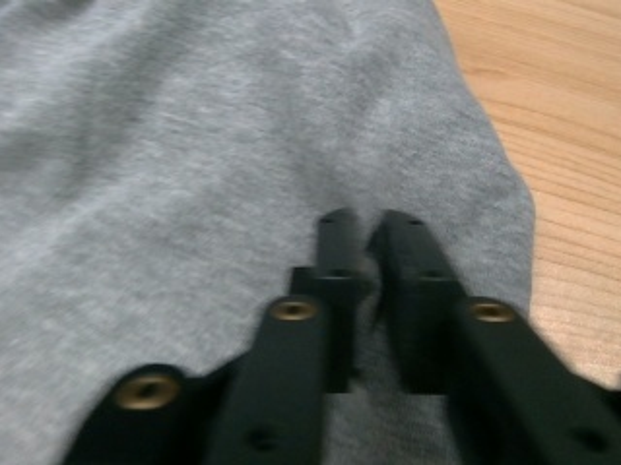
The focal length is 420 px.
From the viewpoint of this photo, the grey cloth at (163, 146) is 5 in away.
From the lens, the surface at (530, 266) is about 4 in away.
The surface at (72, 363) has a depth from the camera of 4 in.
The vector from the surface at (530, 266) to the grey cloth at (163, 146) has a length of 4 in.
